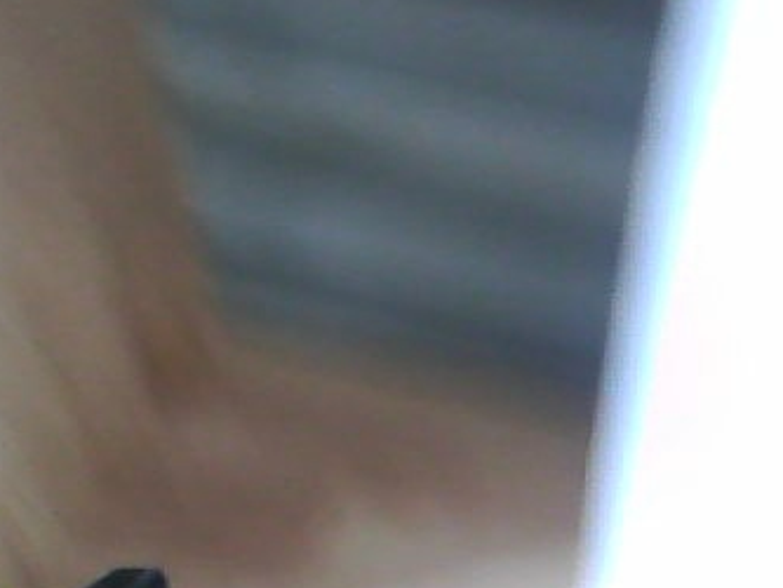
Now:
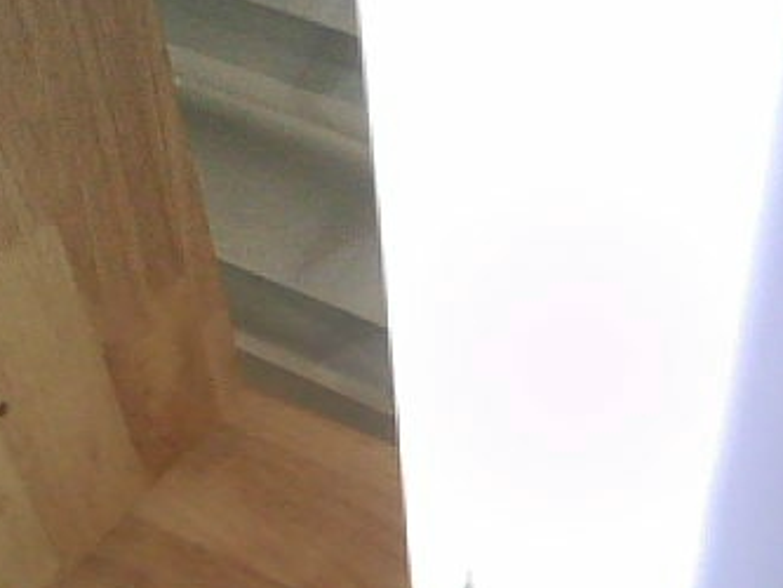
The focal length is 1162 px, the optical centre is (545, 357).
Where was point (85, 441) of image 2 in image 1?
[110, 379]
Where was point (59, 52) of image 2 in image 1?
[86, 51]
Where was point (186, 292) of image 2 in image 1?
[172, 248]
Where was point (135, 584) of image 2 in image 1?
[160, 497]
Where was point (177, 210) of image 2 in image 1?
[164, 177]
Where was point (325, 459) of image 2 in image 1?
[297, 381]
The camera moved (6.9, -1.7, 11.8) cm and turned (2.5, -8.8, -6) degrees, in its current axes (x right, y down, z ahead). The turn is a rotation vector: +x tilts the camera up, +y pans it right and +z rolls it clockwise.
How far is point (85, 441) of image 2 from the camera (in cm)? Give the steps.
In image 1: (110, 379)
Lens distortion: small
Corrected for the turn = (110, 379) rotated by (-2.5, 8.8, 6) degrees = (301, 393)
Disparity in x = 301 - 85 = 216 px
Pixels from centre = 301 - 545 = -244 px
Depth = (focal length * move right - pixels from centre * move ahead) / disparity = (1162 * 6.9 - (-244) * 11.8) / 216 = (8017.8 - (-2879.2)) / 216 = 10897 / 216 = 50.4 cm
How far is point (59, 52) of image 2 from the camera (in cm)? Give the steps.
In image 1: (86, 51)
Lens distortion: small
Corrected for the turn = (86, 51) rotated by (-2.5, 8.8, 6) degrees = (315, 82)
Disparity in x = 315 - 59 = 256 px
Pixels from centre = 315 - 545 = -230 px
Depth = (focal length * move right - pixels from centre * move ahead) / disparity = (1162 * 6.9 - (-230) * 11.8) / 256 = (8017.8 - (-2714)) / 256 = 10731.8 / 256 = 41.9 cm
